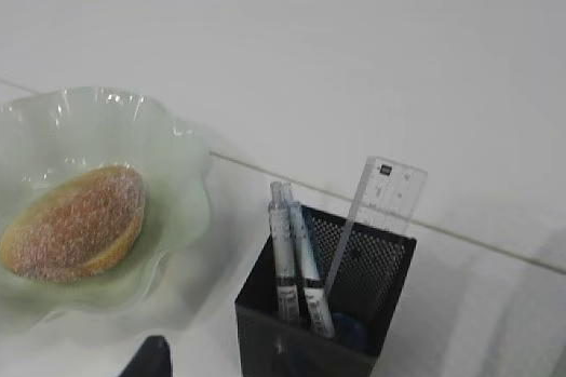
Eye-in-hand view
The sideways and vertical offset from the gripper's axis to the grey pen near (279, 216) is 3.5 cm right and 3.0 cm down.
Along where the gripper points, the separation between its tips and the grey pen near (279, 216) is 15.4 cm.
